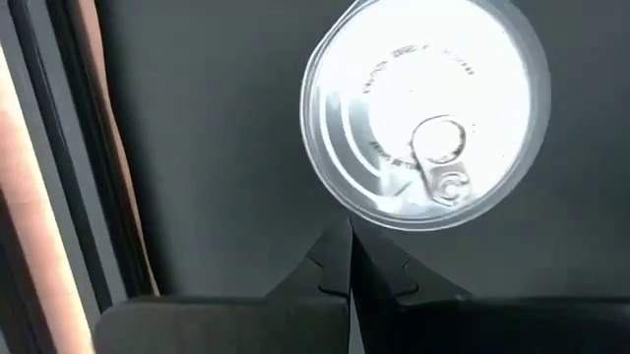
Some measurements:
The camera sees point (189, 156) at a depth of 14.0cm.
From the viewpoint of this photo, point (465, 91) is 11.0cm away.
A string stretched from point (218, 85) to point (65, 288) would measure 11.1cm.
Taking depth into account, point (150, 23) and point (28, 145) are 6.9cm apart.
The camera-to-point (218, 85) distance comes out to 13.4cm.
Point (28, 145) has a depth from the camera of 12.6cm.
